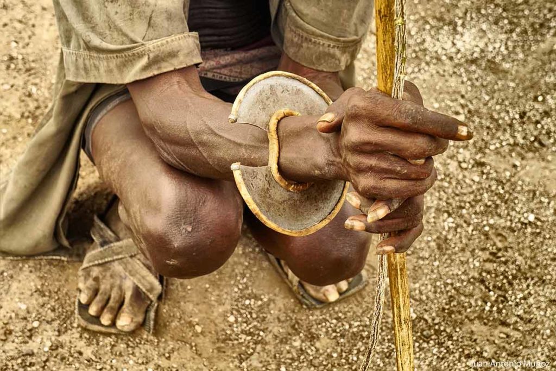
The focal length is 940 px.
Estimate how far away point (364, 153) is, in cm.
93.0
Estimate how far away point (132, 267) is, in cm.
145.3
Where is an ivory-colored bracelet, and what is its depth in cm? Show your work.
Position in the image: (276, 152)
Edges: (274, 113), (287, 189)
Span in the image = sqrt((287 - 274)^2 + (189 - 113)^2) = 77 px
Actual span ≈ 8.5 cm
Distance from the camera = focal length * actual span / span in the image = 940 * 8.5 / 77 = 103.8 cm
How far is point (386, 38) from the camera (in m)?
0.901
